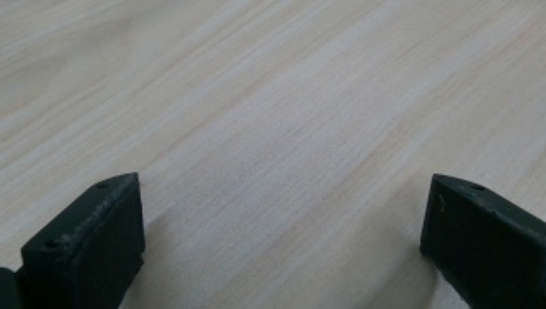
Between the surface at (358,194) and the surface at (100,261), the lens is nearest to the surface at (100,261).
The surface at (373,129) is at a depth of 127 millimetres.
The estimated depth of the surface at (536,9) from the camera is 164 millimetres.
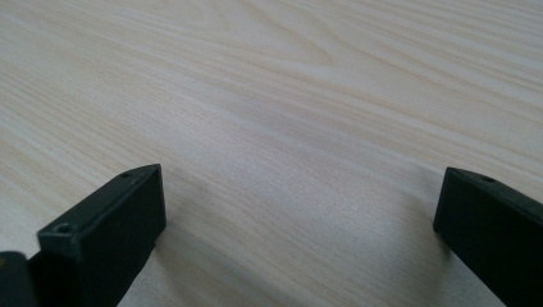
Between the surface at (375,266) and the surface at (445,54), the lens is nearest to the surface at (375,266).
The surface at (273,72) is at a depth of 128 millimetres.
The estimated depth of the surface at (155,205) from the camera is 78 millimetres.
